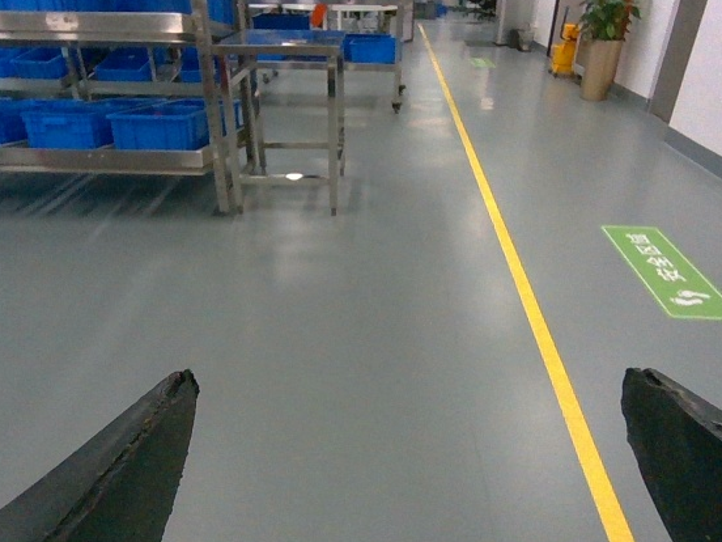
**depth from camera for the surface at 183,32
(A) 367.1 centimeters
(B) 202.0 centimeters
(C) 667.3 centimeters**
B

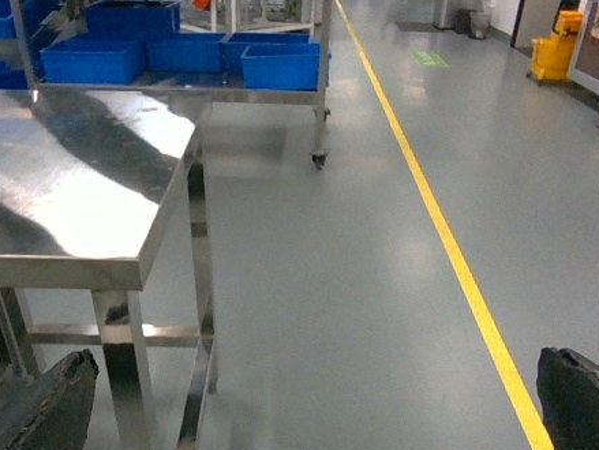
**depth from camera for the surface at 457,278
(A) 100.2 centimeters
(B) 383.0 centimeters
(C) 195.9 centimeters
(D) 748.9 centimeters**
C

